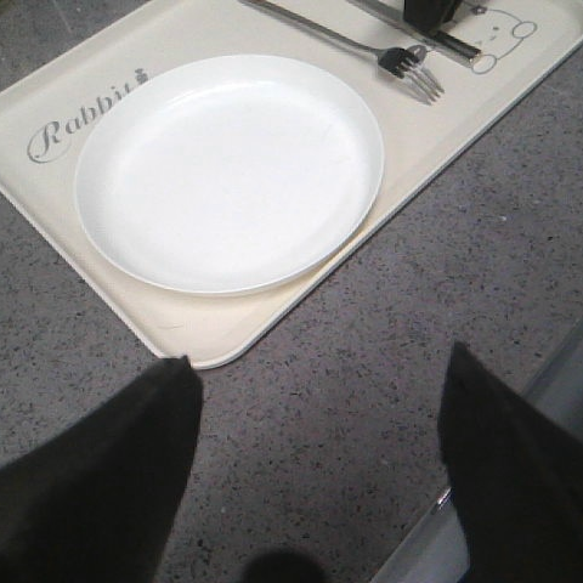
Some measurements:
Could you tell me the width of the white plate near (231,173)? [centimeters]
approx. 18.2 centimeters
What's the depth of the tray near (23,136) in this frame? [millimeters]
approx. 405 millimeters
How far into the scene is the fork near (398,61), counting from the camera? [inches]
approx. 15.6 inches
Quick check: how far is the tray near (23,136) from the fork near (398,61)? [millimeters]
approx. 257 millimeters
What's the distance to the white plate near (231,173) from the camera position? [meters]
approx. 0.372 meters
